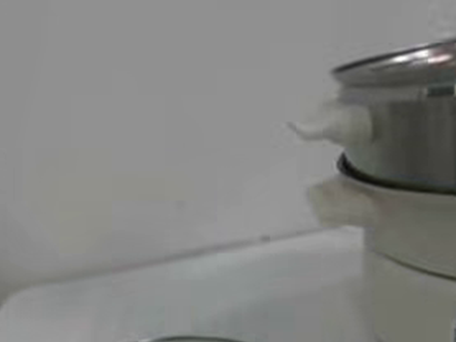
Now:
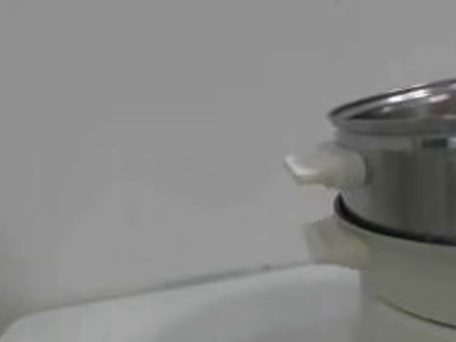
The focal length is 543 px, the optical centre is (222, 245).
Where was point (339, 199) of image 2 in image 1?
[343, 159]
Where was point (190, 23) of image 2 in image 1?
out of view
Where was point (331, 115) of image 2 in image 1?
[334, 73]
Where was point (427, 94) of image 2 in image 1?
[431, 54]
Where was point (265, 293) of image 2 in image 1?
[265, 262]
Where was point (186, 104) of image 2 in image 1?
[182, 72]
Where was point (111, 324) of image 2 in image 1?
[110, 297]
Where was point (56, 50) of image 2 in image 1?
[47, 18]
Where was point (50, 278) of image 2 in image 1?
[47, 253]
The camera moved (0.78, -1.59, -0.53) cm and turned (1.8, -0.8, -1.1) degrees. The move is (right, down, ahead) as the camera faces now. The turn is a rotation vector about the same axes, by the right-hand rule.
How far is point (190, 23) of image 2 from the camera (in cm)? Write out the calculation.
Same point in image 1: out of view, so can't triangulate
Depth ≈ 64.7 cm
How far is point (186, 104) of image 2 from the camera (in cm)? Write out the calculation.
Same point in image 1: (182, 72)
Lens distortion: small
Corrected for the turn = (182, 72) rotated by (-1.8, 0.8, 1.1) degrees = (193, 90)
Parallax in y = 90 − 104 = -14 px
Pixels from centre = 90 − 245 = -155 px
Depth = (focal length × move down − pixels from centre × move ahead) ÷ parallax = (543 × (-1.59) − (-155) × (-0.53)) ÷ (-14) = (-863.37 − 82.15) ÷ (-14) = -945.52 ÷ (-14) = 67.5 cm
